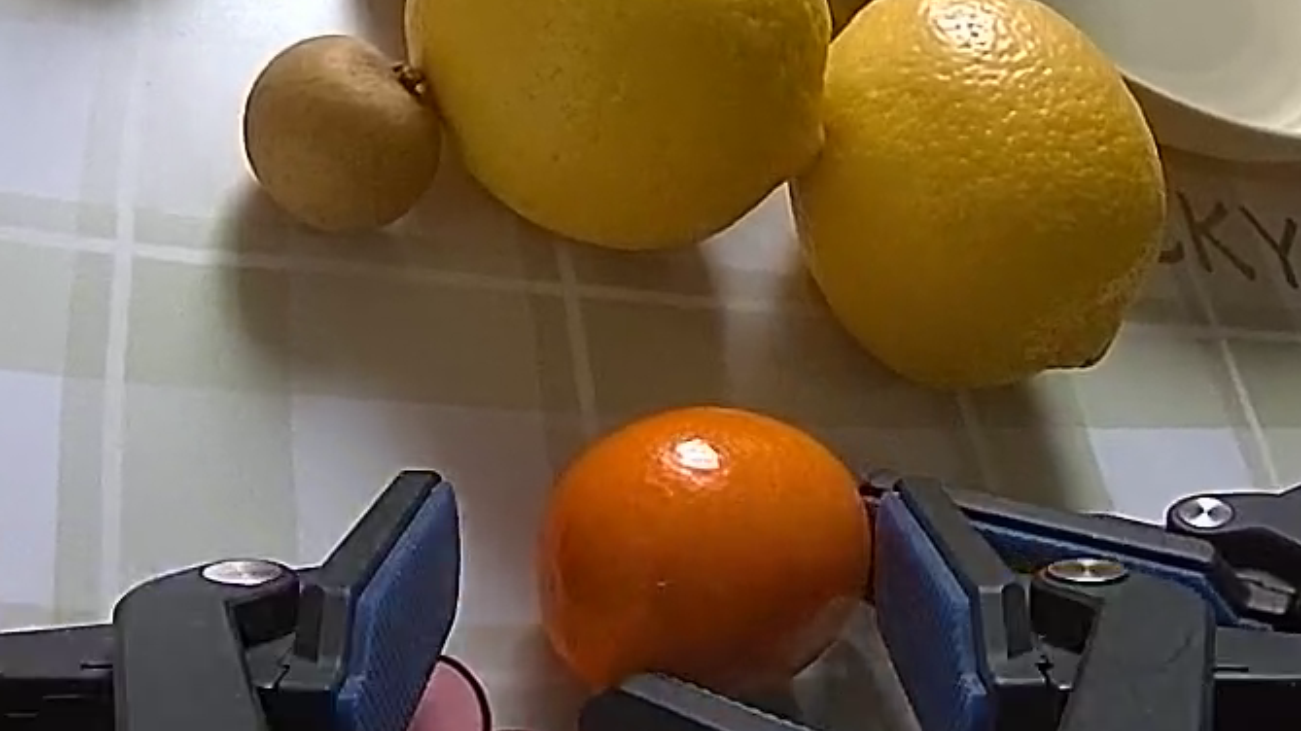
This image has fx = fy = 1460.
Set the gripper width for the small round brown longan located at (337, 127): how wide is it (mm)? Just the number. 27
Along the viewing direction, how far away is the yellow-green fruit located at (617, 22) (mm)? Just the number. 183
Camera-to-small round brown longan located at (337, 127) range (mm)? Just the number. 187
